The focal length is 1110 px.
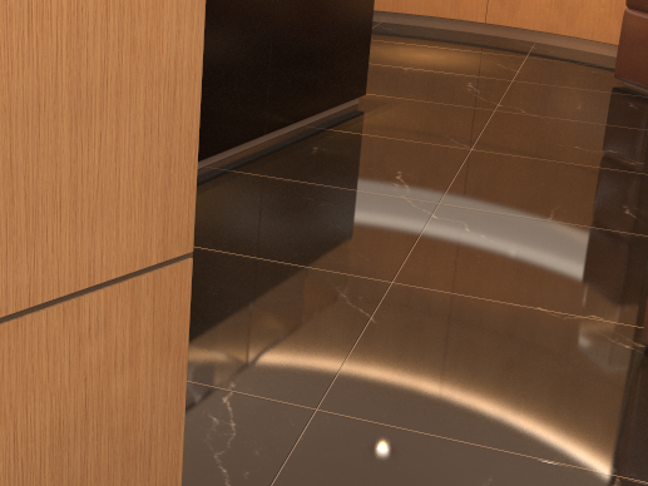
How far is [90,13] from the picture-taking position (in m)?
1.20

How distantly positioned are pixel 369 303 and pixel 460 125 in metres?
2.72

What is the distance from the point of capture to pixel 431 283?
3.98 metres

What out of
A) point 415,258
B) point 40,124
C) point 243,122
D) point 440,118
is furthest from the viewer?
point 440,118

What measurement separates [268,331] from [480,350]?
2.14 ft

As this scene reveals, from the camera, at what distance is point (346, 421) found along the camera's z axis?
3.00 meters

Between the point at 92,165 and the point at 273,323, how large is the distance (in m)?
2.30

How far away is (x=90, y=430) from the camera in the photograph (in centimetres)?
139

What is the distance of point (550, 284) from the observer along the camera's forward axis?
4066mm

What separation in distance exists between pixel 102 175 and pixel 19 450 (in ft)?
1.10

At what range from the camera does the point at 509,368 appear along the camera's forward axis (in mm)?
3389

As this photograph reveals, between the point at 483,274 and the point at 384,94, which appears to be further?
the point at 384,94

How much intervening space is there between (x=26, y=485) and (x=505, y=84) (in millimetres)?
6493

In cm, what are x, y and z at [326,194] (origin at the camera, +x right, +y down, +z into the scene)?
(1, -21, 485)

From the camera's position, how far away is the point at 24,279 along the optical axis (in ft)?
4.02

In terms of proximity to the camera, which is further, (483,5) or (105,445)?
(483,5)

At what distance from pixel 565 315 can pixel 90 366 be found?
106 inches

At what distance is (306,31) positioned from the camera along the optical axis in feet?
18.7

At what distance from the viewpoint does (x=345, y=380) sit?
3.22 meters

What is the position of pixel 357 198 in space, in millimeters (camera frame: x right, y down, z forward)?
(145, -194, 4842)

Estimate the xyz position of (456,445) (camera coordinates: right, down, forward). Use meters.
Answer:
(0.34, 0.52, 2.94)

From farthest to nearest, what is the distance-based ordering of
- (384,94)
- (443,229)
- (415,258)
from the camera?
(384,94)
(443,229)
(415,258)
